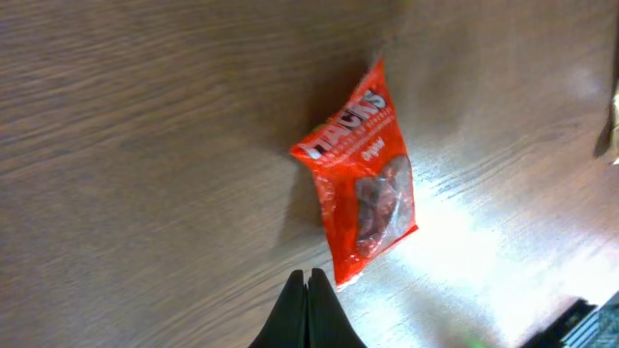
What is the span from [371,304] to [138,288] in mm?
214

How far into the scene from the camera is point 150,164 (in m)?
0.207

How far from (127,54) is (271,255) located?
175mm

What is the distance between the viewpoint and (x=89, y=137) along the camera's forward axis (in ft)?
0.622

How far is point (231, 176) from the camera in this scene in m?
0.232

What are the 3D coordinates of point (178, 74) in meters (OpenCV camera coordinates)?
(-0.086, -0.065, 0.204)

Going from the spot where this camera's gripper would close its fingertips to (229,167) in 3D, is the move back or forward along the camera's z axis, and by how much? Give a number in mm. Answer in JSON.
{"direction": "forward", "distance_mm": 135}

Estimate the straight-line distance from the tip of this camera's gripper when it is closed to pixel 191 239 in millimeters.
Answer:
158

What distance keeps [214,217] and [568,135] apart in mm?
462

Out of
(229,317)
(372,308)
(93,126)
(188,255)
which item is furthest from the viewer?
(372,308)

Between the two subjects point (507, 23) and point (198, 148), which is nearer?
point (198, 148)

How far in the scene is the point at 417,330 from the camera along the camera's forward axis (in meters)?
0.358

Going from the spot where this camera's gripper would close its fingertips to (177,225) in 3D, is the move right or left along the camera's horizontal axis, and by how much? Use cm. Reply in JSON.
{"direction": "left", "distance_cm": 9.3}

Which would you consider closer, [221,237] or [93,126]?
[93,126]

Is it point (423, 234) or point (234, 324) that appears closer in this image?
point (234, 324)

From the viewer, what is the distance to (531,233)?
42.3cm

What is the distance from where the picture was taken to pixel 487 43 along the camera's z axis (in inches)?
12.56

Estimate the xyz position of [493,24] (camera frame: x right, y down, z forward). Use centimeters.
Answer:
(18.8, -15.4, 31.8)

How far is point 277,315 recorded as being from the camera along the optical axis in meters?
0.068

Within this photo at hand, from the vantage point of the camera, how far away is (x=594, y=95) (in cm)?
42.5

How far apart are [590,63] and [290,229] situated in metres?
0.451

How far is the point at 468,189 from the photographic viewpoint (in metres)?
0.348

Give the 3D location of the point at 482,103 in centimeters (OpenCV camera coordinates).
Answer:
(18.3, -7.5, 33.2)

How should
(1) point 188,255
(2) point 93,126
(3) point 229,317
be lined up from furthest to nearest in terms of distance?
(3) point 229,317 > (1) point 188,255 > (2) point 93,126

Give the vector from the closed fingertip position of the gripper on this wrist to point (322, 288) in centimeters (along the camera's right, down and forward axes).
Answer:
(0.4, -0.5, -1.5)

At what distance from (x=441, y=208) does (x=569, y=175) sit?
24.7 centimetres

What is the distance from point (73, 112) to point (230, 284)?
159mm
